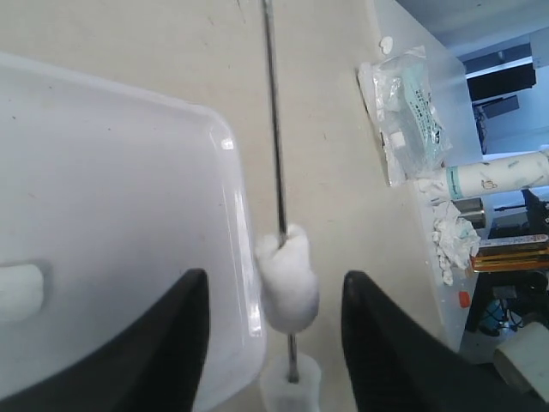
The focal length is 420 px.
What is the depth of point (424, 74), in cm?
79.8
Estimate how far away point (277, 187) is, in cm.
39.3
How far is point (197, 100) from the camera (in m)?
0.320
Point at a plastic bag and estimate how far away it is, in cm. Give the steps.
Pixel: (416, 142)
Endpoints: (391, 58), (423, 176)
Apparent size = √((423 − 391)² + (176 − 58)²) = 122 px
True size ≈ 22.2 cm
Distance = focal length × true size ÷ apparent size = 420 × 22.2 ÷ 122 = 76.4 cm
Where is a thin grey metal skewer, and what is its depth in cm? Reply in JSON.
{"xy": [268, 38], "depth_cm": 44.0}
